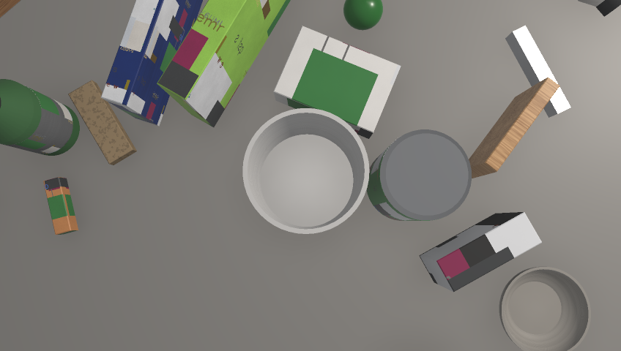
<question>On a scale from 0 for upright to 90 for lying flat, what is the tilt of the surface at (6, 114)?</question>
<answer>approx. 31 deg</answer>
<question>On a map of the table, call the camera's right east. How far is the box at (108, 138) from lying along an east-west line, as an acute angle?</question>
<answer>approx. 58 deg</answer>
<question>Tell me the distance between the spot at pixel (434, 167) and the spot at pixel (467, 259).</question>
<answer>approx. 9 centimetres</answer>
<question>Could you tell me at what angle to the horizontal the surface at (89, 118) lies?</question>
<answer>approx. 0 deg</answer>
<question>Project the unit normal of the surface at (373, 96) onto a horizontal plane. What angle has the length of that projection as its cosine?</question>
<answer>approx. 90 deg</answer>
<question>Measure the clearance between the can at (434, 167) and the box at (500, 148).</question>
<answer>approx. 2 centimetres</answer>
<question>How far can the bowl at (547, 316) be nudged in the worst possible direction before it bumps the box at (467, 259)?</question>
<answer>approx. 3 centimetres</answer>
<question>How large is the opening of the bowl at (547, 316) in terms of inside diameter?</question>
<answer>approx. 8 centimetres</answer>
